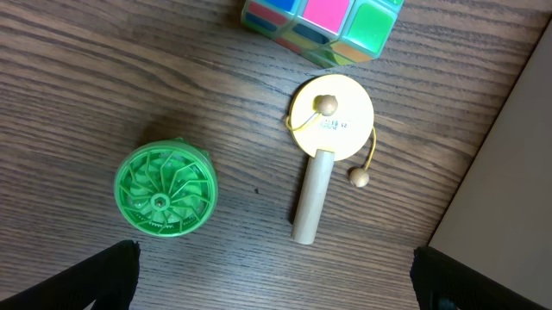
What would you say the width of the green ribbed toy is? Use a full sentence. The green ribbed toy has a width of 2.0 inches.
So how far away from us is the green ribbed toy in this picture? Use a full sentence. The depth at the green ribbed toy is 5.5 inches.
